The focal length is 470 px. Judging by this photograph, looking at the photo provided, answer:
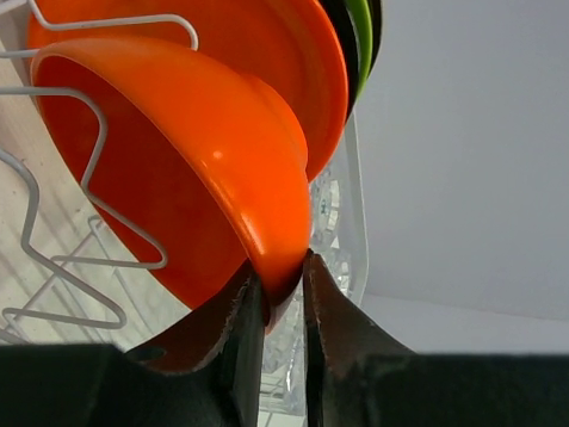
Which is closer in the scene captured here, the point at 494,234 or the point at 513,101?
the point at 513,101

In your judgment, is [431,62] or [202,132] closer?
[202,132]

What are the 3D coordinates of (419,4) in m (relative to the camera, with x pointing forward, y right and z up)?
(0.509, 0.151, 0.234)

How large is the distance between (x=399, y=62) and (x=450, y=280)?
0.398m

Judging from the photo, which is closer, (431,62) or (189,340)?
(189,340)

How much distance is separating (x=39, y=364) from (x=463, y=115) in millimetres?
612

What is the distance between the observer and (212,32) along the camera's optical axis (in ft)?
0.675

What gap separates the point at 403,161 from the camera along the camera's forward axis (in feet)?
2.146

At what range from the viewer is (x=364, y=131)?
644 millimetres

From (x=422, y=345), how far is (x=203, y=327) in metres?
0.807

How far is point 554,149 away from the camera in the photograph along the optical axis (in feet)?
1.858

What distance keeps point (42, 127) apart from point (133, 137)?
0.083m

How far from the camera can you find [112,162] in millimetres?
186

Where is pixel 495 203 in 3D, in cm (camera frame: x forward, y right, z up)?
(64.8, 30.2, 1.4)

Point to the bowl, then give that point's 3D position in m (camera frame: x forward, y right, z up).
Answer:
[216, 152], at (0.113, -0.016, 0.015)

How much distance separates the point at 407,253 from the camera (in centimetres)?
77.3

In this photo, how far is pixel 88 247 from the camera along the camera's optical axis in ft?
0.894

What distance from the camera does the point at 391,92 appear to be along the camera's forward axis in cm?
59.1
